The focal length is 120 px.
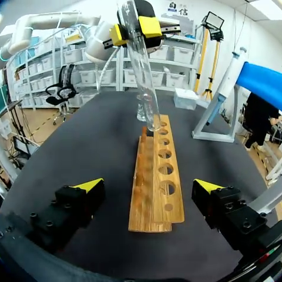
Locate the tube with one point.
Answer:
[142,77]

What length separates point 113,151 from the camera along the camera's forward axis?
311mm

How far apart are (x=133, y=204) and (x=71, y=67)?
2.046 meters

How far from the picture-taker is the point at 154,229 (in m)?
0.155

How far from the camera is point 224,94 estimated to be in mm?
224

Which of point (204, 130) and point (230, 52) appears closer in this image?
point (204, 130)

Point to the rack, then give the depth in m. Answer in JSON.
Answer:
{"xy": [156, 170], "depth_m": 0.163}

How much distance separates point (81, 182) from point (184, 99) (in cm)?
51.7

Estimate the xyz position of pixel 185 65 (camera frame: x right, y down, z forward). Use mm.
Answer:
(626, -1092, 1468)

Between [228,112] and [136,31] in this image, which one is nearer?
[136,31]

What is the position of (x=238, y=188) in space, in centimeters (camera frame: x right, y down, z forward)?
(23.0, 11.7, 21.1)

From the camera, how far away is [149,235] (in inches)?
6.14

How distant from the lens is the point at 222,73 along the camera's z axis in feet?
5.744

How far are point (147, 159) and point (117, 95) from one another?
512 millimetres

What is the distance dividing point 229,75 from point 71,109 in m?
2.652

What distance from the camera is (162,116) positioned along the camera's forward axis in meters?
0.289

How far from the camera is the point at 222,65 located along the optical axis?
5.387 feet

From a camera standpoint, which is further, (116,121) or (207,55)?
(207,55)

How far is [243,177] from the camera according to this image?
232 millimetres
